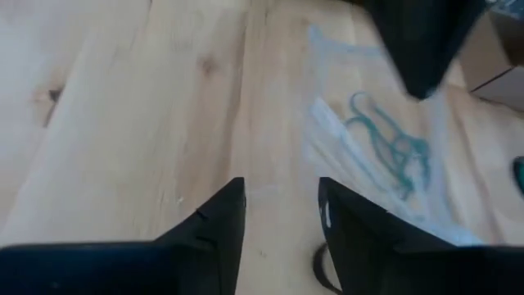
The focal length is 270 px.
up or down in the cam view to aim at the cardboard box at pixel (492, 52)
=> Direction: up.
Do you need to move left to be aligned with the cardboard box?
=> No.
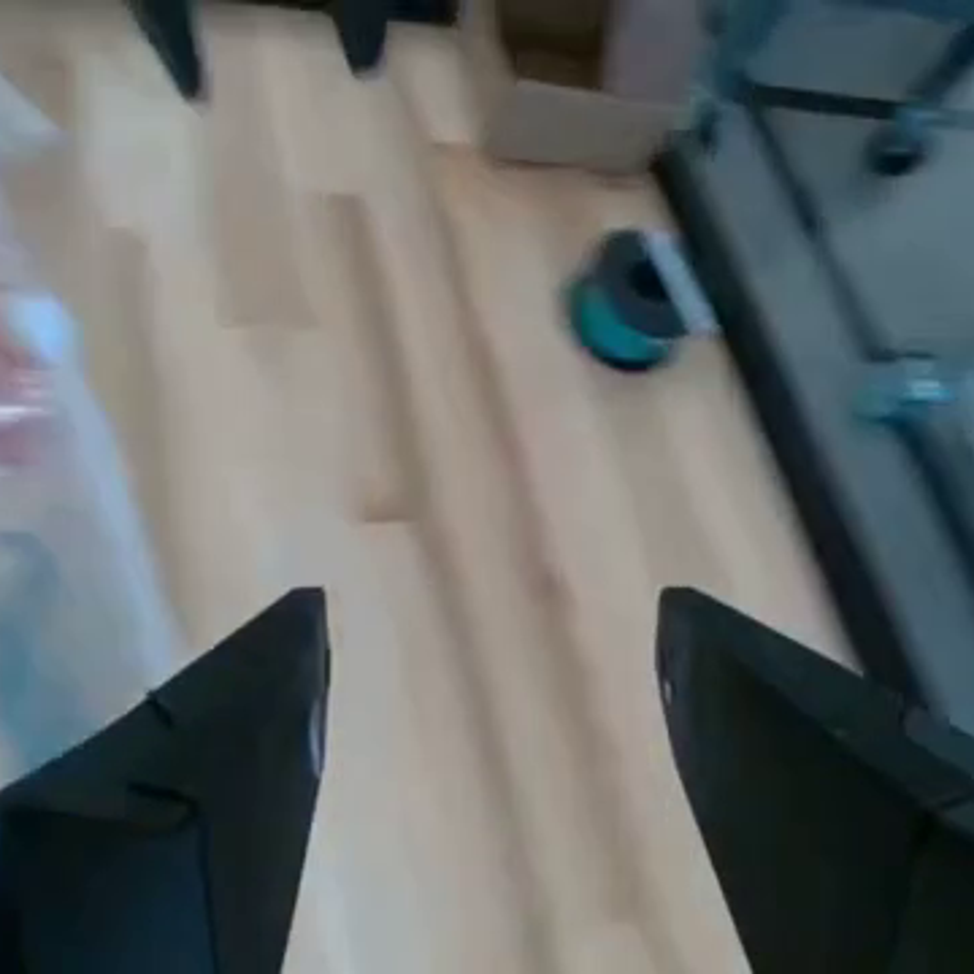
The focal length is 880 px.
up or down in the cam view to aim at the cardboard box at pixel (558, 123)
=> Direction: up.
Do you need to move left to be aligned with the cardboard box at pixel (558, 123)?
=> No.
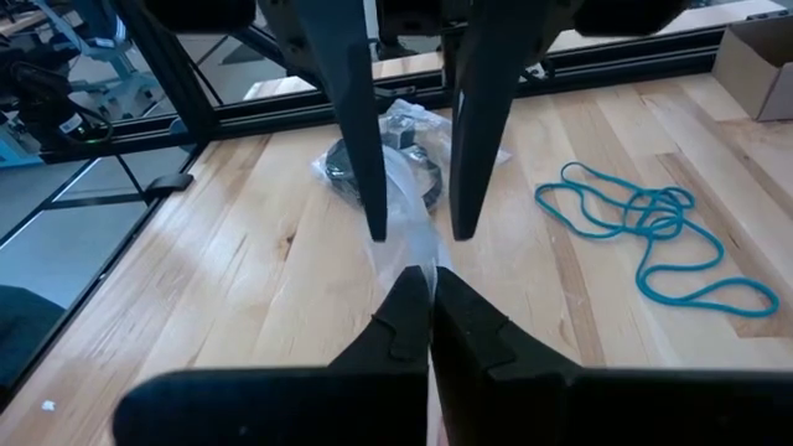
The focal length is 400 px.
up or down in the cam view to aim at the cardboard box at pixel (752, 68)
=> Direction: up.
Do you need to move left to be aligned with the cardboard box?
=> No.
